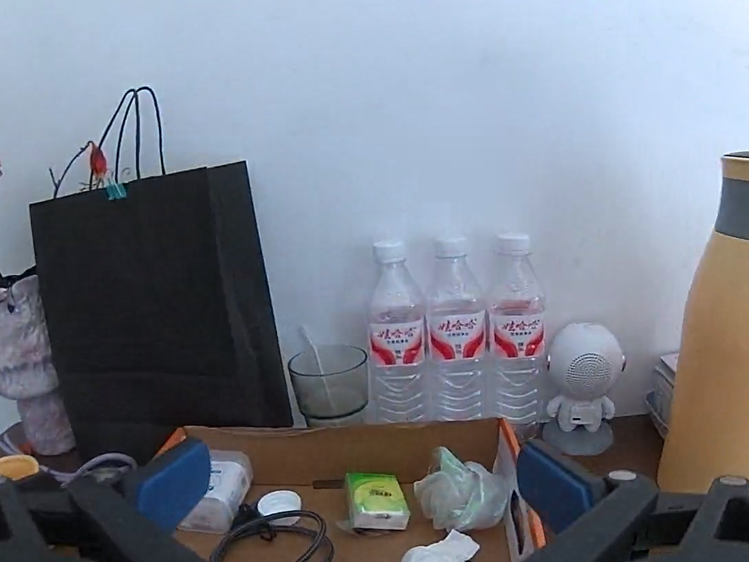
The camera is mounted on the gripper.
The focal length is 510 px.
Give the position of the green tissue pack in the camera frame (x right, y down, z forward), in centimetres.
0.9, 15.6, 43.9
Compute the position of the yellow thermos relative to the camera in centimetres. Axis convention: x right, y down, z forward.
28.9, -0.1, 31.7
